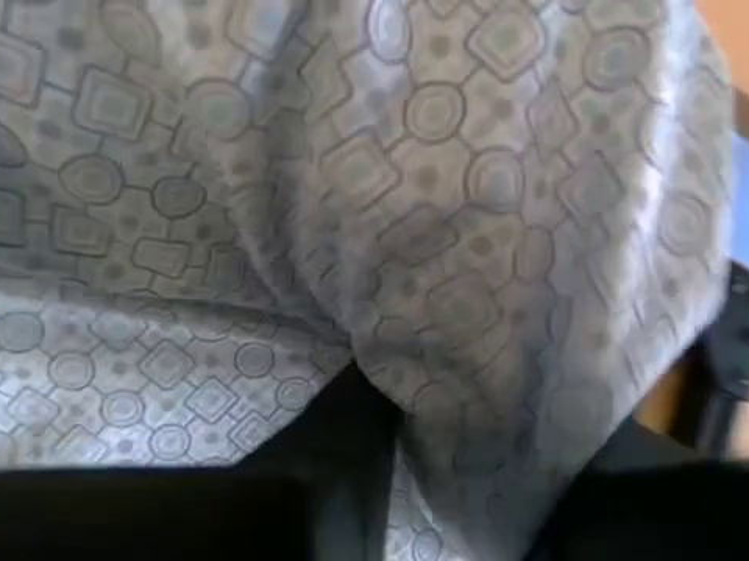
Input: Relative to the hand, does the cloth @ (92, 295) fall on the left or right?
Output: Left
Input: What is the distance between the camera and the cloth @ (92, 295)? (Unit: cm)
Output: About 13.2 centimetres
